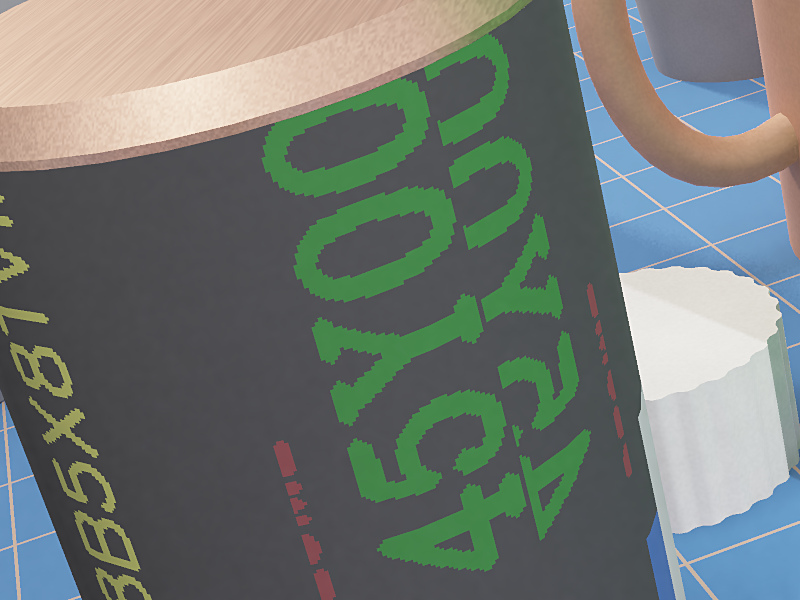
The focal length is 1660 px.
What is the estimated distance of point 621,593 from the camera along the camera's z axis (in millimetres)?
190

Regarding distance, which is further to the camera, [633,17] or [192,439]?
[633,17]

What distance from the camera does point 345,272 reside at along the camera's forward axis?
15.9cm

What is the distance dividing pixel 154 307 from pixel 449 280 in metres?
0.03

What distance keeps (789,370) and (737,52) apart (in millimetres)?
186

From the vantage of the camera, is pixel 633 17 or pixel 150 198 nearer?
pixel 150 198

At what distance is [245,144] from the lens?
152 millimetres

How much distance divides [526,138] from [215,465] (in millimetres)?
45

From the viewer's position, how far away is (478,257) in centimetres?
16.5

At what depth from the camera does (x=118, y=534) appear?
0.582ft

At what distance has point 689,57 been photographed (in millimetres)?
445

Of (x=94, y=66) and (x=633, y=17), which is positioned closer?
(x=94, y=66)

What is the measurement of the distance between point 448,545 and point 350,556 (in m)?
0.01

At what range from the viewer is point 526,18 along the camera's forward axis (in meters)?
0.17

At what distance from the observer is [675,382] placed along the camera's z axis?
0.26 m

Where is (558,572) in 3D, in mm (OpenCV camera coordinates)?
(17, 30, 181)

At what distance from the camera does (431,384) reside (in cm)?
16.6

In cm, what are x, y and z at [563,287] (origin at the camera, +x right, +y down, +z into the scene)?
(1.7, -0.1, 17.5)

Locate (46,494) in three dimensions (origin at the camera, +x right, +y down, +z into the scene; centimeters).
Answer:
(-4.0, 2.2, 18.8)

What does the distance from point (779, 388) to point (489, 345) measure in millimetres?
110
